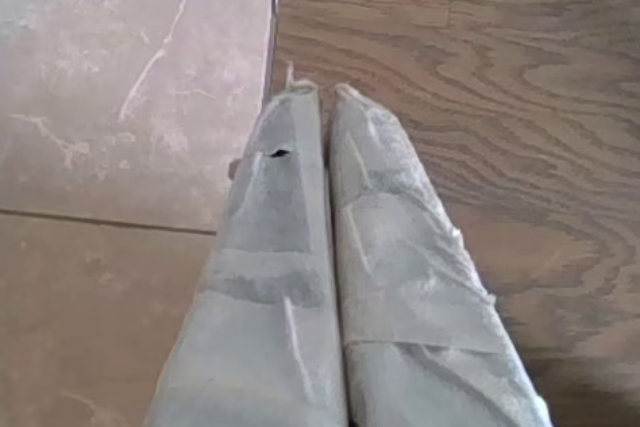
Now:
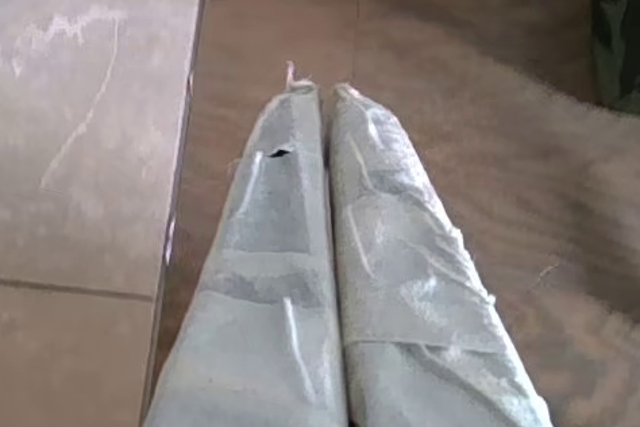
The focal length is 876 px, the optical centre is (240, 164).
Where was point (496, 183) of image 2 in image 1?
[606, 108]
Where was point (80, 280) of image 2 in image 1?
[165, 217]
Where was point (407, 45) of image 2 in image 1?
out of view
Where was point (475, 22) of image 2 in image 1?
out of view
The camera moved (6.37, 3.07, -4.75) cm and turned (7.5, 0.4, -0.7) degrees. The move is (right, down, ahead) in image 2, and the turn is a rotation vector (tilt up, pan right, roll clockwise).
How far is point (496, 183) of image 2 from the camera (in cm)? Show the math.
Match in image 1: (606, 108)
Lens distortion: small
Without the rotation = (606, 108) rotated by (-7.5, -0.4, 0.7) degrees = (599, 227)
Disparity in x = 599 − 496 = 103 px
Pixels from centre = 599 − 240 = 359 px
Depth = (focal length × move right − pixels from centre × move ahead) / disparity = (876 × 6.37 − 359 × (-4.75)) / 103 = (5580.12 − (-1705.25)) / 103 = 7285.37 / 103 = 70.7 cm
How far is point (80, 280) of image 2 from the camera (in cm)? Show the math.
Match in image 1: (165, 217)
Lens distortion: small
Without the rotation = (165, 217) rotated by (-7.5, -0.4, 0.7) degrees = (156, 333)
Disparity in x = 156 − 80 = 76 px
Pixels from centre = 156 − 240 = -84 px
Depth = (focal length × move right − pixels from centre × move ahead) / disparity = (876 × 6.37 − (-84) × (-4.75)) / 76 = (5580.12 − 399) / 76 = 5181.12 / 76 = 68.2 cm
